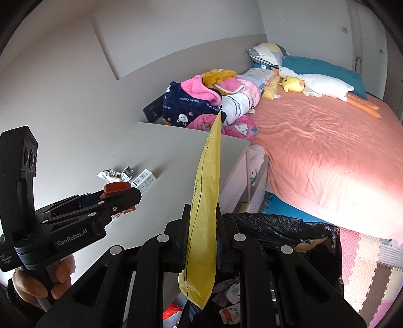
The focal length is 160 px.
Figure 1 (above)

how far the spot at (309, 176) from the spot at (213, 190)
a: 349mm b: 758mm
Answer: b
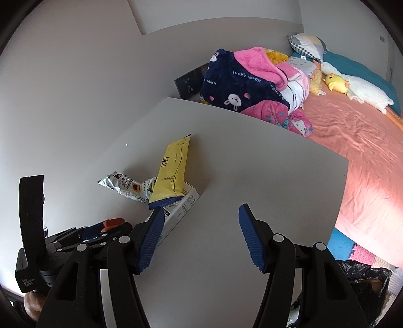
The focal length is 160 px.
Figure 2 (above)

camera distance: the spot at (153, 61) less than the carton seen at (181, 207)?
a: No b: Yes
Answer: a
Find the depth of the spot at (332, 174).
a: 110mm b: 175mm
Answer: b
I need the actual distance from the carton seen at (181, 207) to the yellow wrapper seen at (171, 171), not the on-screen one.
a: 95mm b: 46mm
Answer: b
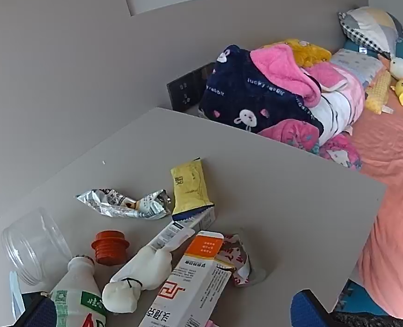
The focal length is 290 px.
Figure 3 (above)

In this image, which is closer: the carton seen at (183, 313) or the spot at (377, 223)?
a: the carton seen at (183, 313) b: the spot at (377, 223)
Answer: a
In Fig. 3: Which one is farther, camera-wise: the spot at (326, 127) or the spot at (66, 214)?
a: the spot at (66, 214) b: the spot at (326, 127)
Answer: b
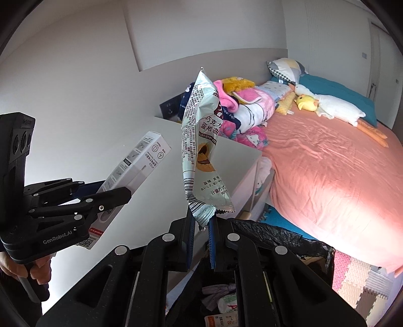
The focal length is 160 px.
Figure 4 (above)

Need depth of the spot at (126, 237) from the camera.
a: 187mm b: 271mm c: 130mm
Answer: b
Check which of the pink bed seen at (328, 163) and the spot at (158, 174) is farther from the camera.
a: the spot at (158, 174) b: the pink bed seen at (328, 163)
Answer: b
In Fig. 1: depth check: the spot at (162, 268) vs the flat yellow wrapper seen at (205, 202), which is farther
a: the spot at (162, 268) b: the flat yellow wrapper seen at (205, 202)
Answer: b
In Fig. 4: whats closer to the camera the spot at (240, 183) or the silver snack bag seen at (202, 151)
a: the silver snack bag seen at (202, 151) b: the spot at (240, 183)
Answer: a
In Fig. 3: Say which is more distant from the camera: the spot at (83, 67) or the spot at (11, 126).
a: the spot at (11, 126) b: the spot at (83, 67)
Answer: b
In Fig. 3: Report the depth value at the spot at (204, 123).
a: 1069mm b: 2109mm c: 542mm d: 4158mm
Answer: c
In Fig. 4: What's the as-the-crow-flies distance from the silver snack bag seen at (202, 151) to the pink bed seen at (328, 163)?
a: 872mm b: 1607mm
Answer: a
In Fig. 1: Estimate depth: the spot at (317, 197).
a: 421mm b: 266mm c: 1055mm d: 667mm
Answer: d
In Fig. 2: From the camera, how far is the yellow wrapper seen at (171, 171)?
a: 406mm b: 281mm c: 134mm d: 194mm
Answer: d
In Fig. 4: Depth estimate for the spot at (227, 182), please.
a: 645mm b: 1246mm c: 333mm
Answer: c
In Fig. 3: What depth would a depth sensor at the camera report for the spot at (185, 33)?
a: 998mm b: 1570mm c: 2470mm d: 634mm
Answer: d
